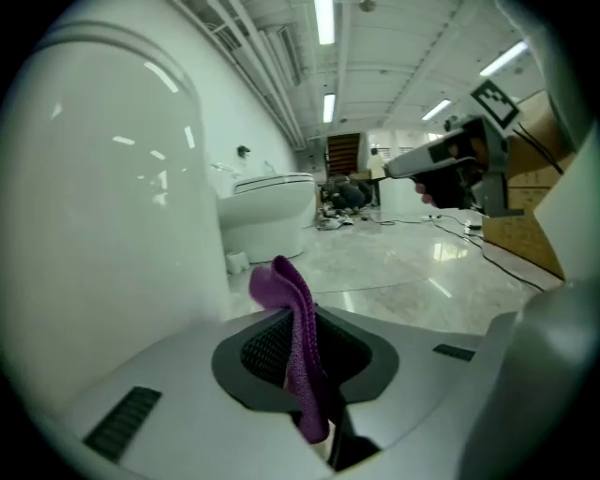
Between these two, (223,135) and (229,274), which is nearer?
(229,274)

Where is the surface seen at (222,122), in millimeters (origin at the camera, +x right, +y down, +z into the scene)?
(-843, -1272, 1181)

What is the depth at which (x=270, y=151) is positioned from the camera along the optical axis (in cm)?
265.2

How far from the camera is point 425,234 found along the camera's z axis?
2.650 ft

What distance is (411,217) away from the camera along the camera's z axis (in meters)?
1.520

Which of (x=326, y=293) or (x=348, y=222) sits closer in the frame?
(x=326, y=293)

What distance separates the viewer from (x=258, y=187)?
0.677m

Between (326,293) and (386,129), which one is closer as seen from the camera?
(326,293)

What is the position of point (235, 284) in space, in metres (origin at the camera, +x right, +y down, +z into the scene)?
(-0.292, 0.211, 0.598)

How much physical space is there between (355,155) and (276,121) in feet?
12.764

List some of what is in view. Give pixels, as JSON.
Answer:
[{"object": "toilet", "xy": [93, 207]}, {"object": "purple cloth", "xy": [297, 337]}]

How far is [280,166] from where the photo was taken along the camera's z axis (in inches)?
129.98

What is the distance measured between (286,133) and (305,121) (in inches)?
28.07

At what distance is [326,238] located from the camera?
114.5cm

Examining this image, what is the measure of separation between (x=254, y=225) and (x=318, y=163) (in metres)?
6.384

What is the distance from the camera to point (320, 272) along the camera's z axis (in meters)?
0.596

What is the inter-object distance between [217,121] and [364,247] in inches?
70.79

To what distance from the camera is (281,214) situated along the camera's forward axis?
0.757 meters
